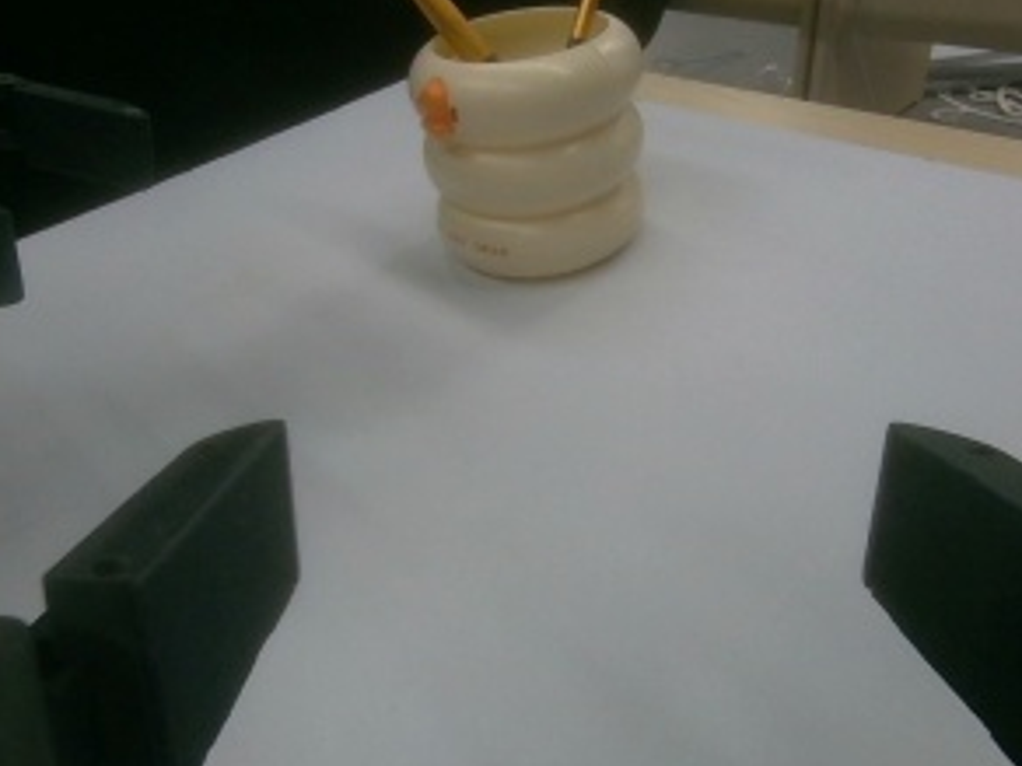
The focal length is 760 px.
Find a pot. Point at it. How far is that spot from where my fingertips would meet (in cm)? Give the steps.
Where the fingertips would meet: pixel (570, 453), depth: about 11.2 cm
Pot: pixel (530, 138), depth: about 31.1 cm
Ahead = object depth - fingertip depth = 31.1 - 11.2 = 19.9 cm
Right of the fingertips: about -0.1 cm
Down from the fingertips: about -11.8 cm
Straight-line distance = sqrt(ahead^2 + right^2 + down^2) = sqrt(19.9^2 + (-0.1)^2 + (-11.8)^2) = 23.1 cm
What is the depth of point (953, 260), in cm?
33.3
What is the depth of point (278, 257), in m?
0.412
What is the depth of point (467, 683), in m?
0.211
